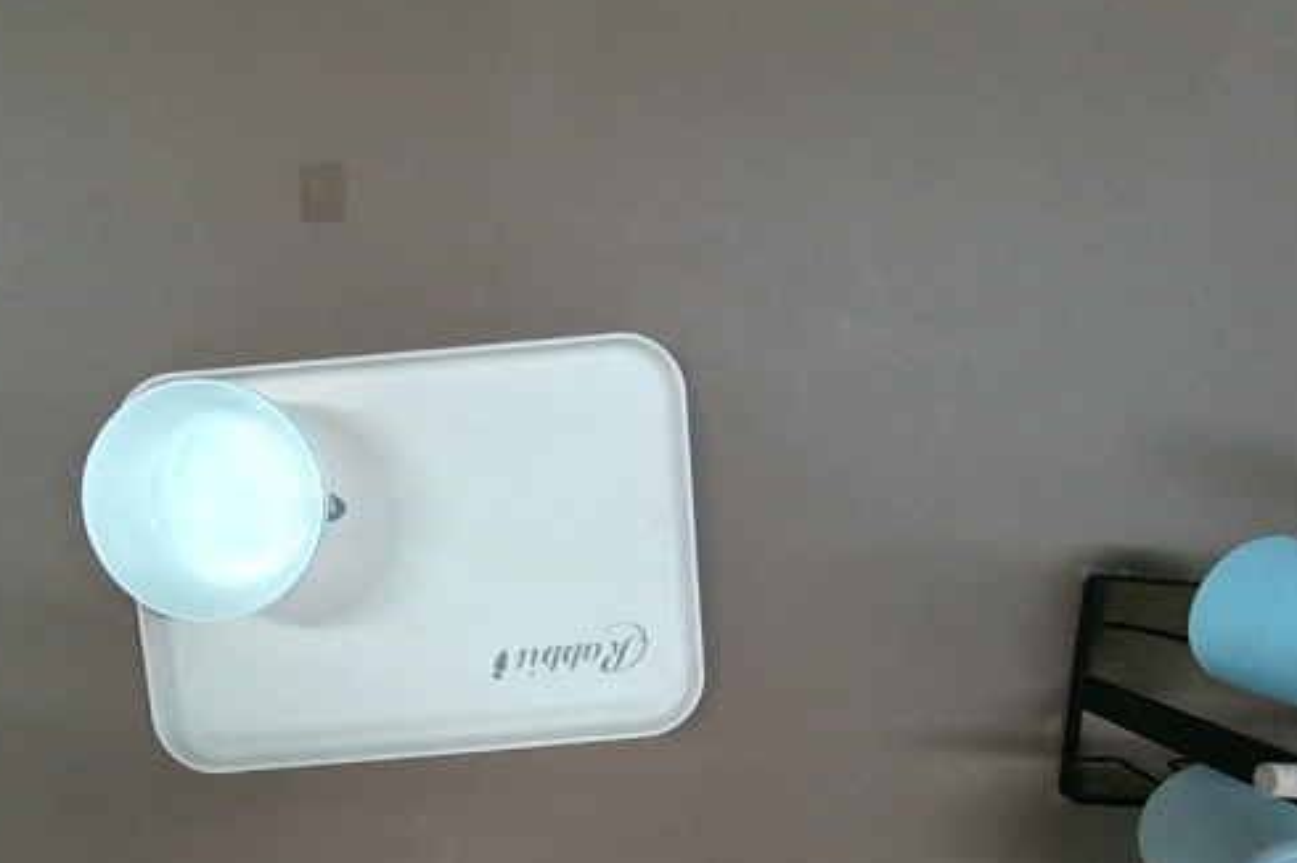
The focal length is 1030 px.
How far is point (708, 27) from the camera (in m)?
0.531
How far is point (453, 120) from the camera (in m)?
0.536
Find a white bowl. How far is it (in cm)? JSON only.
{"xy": [202, 480], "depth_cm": 53.9}
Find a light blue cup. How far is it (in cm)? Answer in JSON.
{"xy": [1271, 626], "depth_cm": 44.7}
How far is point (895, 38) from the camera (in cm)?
53.2
